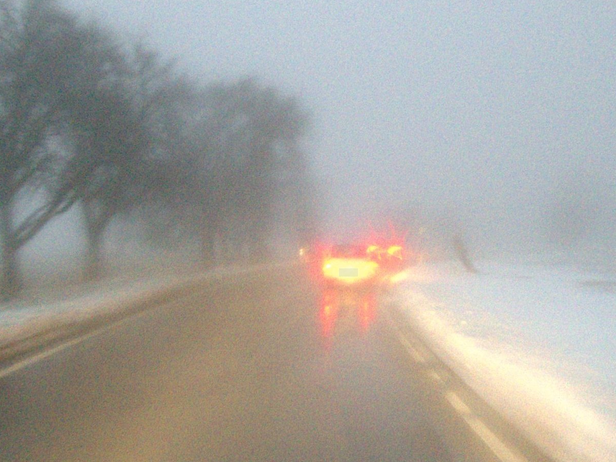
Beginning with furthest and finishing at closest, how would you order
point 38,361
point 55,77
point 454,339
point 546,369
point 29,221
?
point 29,221 → point 55,77 → point 454,339 → point 38,361 → point 546,369

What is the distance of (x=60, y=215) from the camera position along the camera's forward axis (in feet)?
79.6

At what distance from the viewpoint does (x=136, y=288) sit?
2213 centimetres

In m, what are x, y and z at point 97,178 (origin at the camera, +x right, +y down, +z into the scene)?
(-5.34, -1.26, 20.93)

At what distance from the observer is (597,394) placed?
25.7ft

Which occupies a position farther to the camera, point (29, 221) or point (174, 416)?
point (29, 221)

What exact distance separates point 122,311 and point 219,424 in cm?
1021

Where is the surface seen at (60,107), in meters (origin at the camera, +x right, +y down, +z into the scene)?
(-5.95, -2.83, 19.88)

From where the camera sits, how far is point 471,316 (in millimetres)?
16018

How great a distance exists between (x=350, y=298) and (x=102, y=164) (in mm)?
8790

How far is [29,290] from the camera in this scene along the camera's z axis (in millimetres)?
23551

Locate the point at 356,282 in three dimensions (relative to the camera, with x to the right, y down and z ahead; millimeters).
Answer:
(1515, 1543, 26053)

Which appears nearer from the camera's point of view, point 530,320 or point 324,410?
point 324,410

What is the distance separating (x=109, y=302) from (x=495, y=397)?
11.0 meters

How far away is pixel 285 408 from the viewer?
750cm

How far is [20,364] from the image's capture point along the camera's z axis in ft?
31.2

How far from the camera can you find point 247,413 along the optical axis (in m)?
7.22

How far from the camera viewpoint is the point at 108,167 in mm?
21157

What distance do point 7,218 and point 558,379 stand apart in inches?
728

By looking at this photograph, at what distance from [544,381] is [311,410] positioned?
2709mm

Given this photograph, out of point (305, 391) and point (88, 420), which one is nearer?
point (88, 420)

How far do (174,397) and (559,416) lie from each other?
3552 mm

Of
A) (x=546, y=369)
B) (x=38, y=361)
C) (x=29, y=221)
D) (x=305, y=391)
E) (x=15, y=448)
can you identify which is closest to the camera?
(x=15, y=448)
